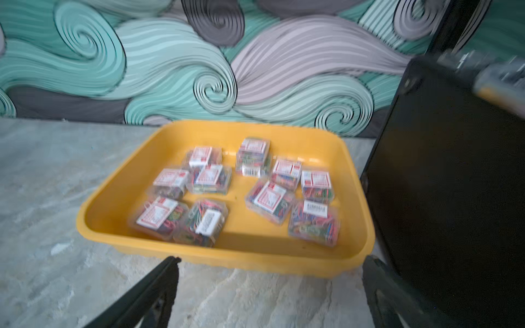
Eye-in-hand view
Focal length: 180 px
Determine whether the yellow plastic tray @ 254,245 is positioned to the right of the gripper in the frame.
No
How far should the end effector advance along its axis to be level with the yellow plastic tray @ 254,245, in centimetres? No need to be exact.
13cm
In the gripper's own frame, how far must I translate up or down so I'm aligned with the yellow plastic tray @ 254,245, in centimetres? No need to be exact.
Down 13cm
